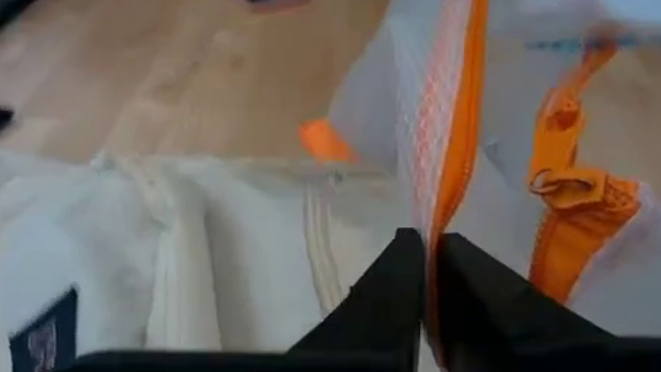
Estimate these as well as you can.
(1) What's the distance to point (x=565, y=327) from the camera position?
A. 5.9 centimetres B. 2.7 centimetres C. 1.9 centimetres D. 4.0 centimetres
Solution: A. 5.9 centimetres
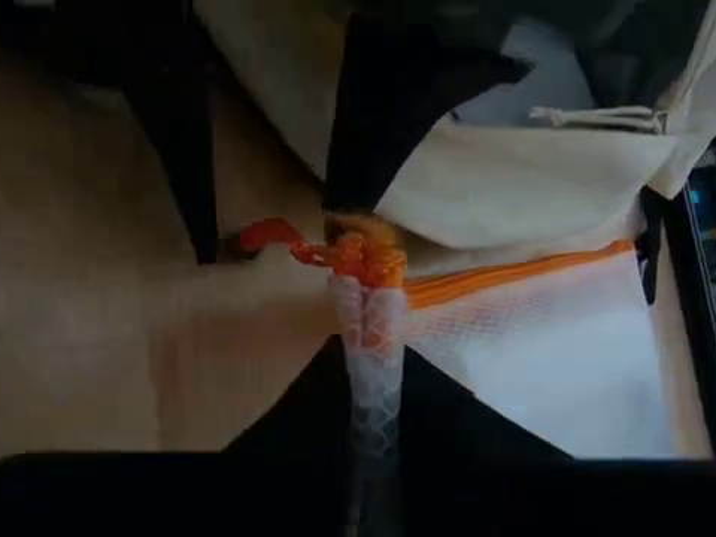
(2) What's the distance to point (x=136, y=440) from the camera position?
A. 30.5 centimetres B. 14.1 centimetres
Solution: B. 14.1 centimetres
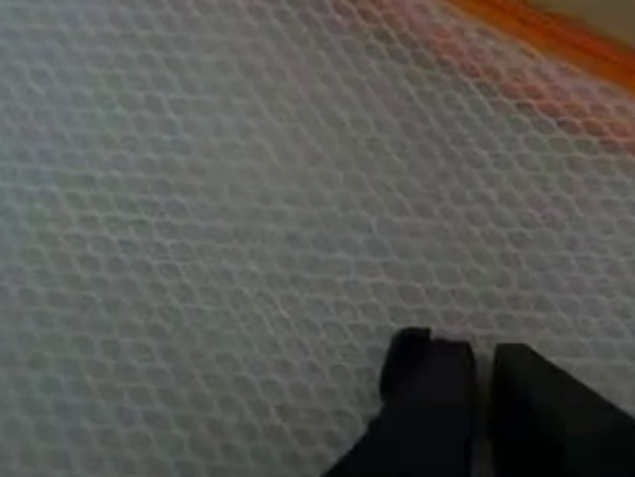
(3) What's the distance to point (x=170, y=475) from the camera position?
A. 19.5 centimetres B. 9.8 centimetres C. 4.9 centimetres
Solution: B. 9.8 centimetres
